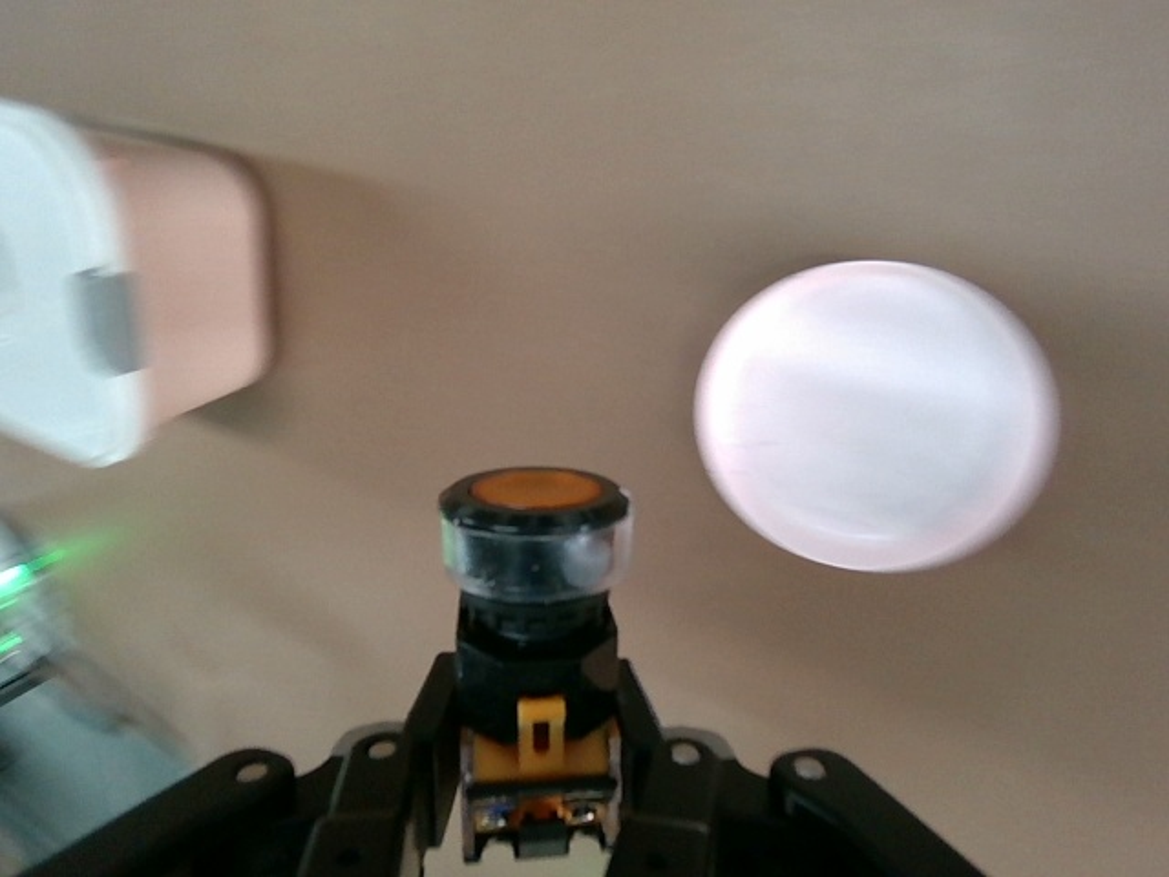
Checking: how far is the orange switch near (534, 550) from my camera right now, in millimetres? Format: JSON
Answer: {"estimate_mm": 125}
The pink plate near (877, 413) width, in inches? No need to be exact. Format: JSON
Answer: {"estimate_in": 8}
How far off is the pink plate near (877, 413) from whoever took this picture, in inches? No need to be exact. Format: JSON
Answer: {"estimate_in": 16}
